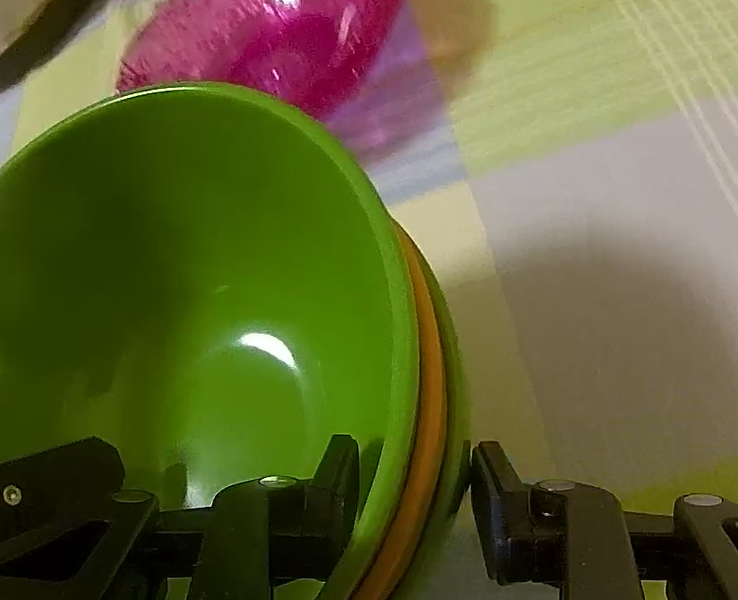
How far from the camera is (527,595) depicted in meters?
0.22

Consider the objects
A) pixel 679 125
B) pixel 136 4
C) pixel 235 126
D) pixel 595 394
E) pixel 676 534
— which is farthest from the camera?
pixel 136 4

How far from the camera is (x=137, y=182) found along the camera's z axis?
0.567 feet

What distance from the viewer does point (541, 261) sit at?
264mm

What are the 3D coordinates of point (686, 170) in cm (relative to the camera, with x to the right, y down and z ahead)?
(12.9, -5.3, 25.0)

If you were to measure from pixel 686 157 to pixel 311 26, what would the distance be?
8.81 inches

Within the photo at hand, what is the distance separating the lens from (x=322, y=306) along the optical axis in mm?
177

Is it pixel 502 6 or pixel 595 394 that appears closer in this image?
pixel 595 394

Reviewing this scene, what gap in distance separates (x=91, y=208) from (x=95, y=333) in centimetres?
4.0

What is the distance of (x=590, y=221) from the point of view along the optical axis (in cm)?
26.1

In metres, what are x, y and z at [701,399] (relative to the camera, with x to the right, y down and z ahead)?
(0.118, 0.036, 0.216)

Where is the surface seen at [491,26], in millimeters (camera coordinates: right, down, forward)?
(62, -142, 324)

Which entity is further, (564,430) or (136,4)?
(136,4)

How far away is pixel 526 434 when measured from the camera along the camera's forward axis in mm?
241

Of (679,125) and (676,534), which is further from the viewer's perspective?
(679,125)

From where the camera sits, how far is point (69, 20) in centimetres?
53.6

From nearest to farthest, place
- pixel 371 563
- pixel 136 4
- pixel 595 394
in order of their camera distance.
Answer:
1. pixel 371 563
2. pixel 595 394
3. pixel 136 4

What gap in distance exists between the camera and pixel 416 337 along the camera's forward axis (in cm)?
11.5

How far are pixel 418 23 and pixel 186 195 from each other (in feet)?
0.74

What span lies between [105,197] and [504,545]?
0.14 meters

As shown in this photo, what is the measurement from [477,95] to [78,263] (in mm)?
206

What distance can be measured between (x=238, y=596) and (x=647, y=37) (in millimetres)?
302

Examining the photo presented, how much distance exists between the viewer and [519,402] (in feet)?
0.81
